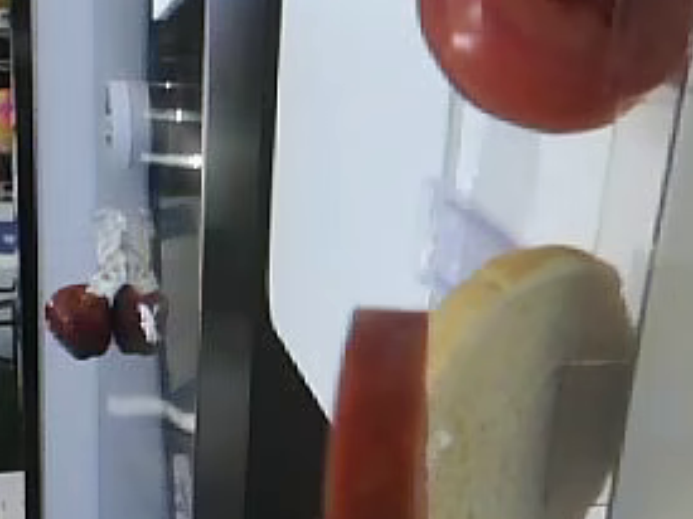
Of the pair pixel <233, 404> and pixel <409, 482>, the one farther out is pixel <233, 404>.
The camera's distance to pixel <86, 124> comes out to 148.2 centimeters.
The camera's distance to pixel <54, 419> comes out to 163.4 centimeters.
By my estimate, pixel <41, 152> is 150.2 centimeters from the camera.
When pixel <349, 464> and pixel <331, 31> are compared by distance to the camera, the closer is pixel <349, 464>.
Pixel <233, 404> and pixel <54, 419> sit about 84.5 centimeters from each other.
